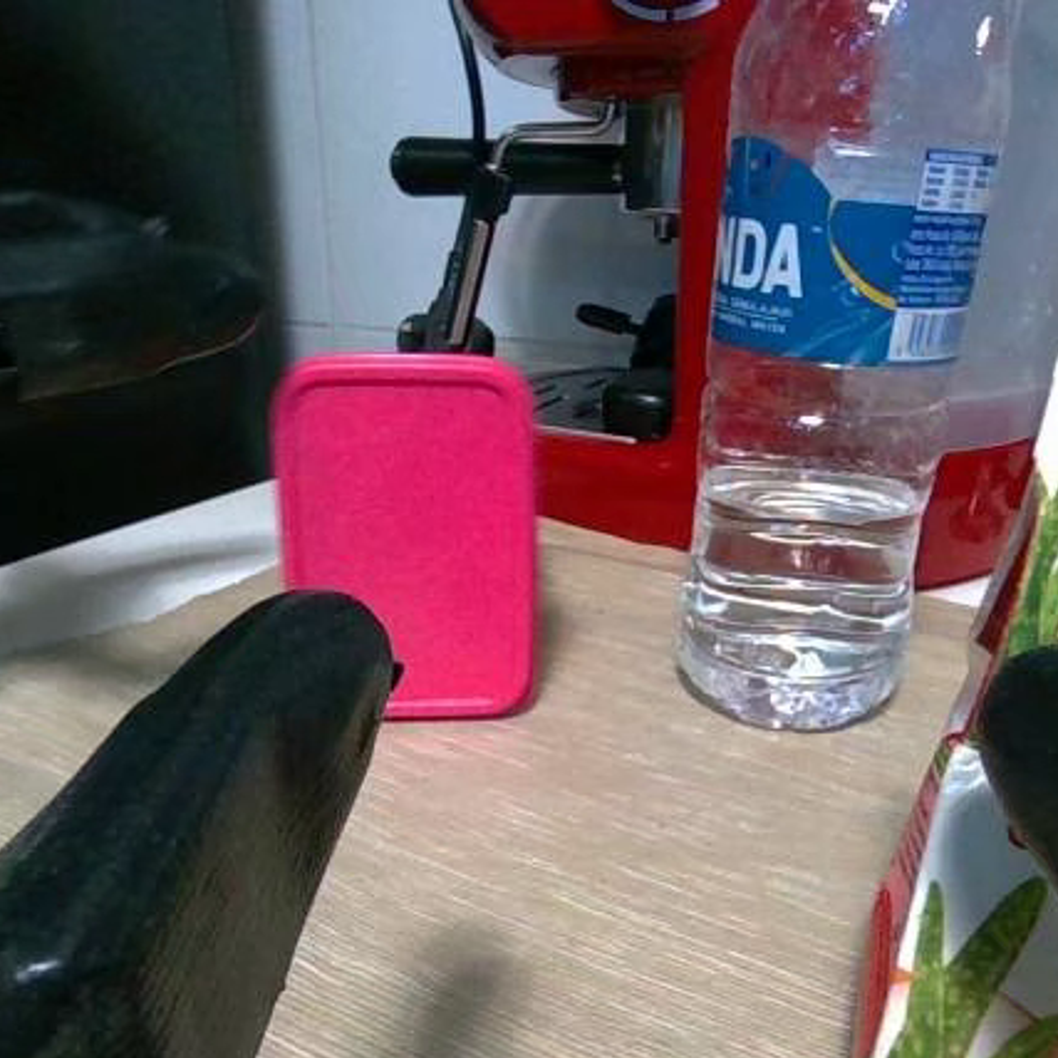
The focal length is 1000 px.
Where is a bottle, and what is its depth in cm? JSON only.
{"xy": [868, 122], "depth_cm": 21.2}
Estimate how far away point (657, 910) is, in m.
0.195
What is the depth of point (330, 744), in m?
0.088
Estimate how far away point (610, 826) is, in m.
0.222
